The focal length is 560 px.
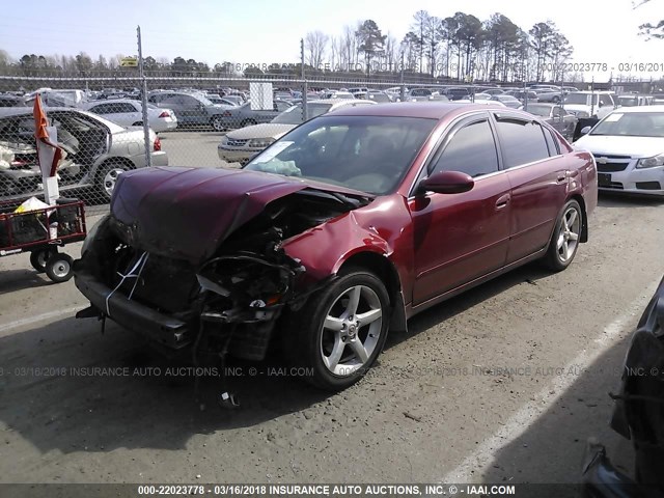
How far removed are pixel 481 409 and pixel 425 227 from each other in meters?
1.26

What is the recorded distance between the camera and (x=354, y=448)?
296 centimetres

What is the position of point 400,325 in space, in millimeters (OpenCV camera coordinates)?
(469, 518, 3822)

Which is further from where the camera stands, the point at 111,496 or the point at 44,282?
the point at 44,282

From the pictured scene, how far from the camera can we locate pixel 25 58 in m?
17.6

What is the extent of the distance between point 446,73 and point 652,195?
6824 centimetres

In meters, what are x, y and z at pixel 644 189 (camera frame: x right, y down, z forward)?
(5.30, -1.01, 9.54)

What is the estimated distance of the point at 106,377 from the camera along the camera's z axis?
364 cm

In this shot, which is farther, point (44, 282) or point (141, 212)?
point (44, 282)

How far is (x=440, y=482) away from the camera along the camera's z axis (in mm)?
2736

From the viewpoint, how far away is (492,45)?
2948 inches

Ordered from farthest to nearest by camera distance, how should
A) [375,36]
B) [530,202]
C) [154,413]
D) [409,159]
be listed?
[375,36] → [530,202] → [409,159] → [154,413]

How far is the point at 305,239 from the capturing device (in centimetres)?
328

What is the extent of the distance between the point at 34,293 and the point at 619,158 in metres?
9.12

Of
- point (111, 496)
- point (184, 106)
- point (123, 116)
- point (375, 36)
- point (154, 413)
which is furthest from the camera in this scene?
point (375, 36)

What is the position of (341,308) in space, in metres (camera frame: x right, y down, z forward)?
(0.06, 0.37, 3.49)

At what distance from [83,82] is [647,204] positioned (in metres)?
9.28

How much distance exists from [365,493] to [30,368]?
247 cm

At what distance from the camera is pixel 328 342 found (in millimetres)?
3457

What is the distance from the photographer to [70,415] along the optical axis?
323 cm

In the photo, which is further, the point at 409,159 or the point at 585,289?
the point at 585,289

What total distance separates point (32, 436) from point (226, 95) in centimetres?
3309

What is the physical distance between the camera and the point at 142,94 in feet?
27.5
